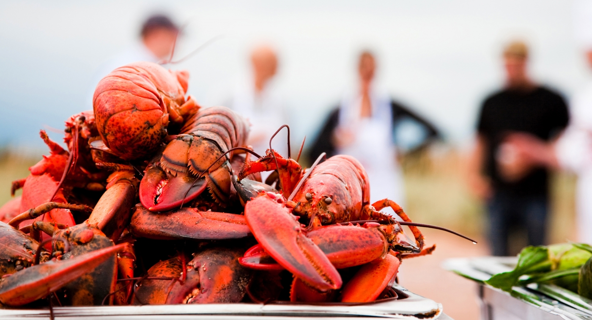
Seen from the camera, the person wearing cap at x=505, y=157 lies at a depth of 375 cm.
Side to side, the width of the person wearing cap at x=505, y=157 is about 45 cm.
